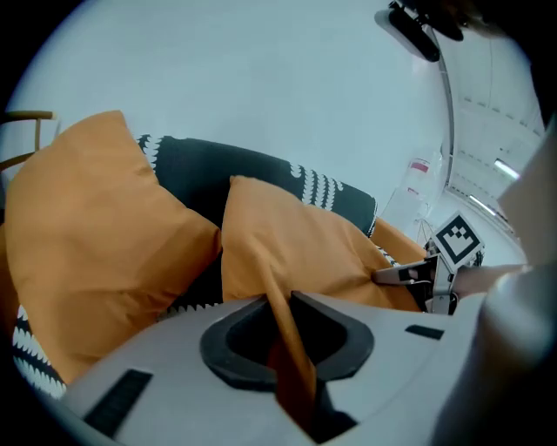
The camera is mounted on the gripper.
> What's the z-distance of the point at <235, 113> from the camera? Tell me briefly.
Around 300 millimetres.
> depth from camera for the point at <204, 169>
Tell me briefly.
Around 302 millimetres.
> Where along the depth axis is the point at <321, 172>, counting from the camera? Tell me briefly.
517 millimetres.
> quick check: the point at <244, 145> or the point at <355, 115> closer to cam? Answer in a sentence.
The point at <244, 145> is closer.
